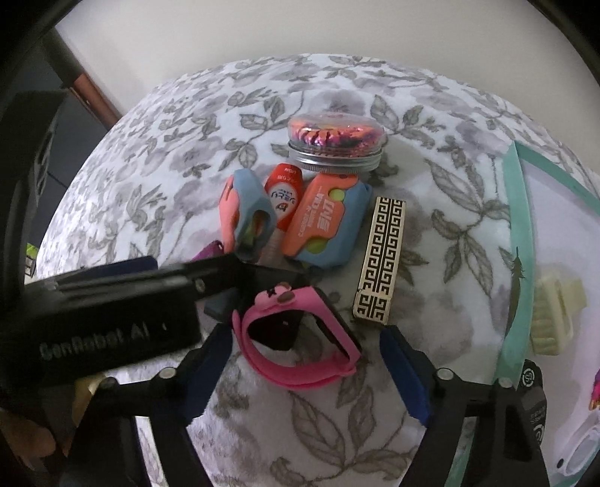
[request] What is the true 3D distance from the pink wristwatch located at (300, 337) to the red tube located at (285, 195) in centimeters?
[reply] 9.1
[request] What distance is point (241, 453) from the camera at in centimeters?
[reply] 10.9
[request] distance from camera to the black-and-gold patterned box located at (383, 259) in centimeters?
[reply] 12.3
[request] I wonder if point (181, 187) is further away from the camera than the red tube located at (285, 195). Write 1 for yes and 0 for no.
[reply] 1
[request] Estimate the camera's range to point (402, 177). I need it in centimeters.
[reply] 15.5
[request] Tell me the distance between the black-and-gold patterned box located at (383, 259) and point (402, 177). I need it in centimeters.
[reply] 7.6
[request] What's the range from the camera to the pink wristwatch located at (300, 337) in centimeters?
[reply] 13.2
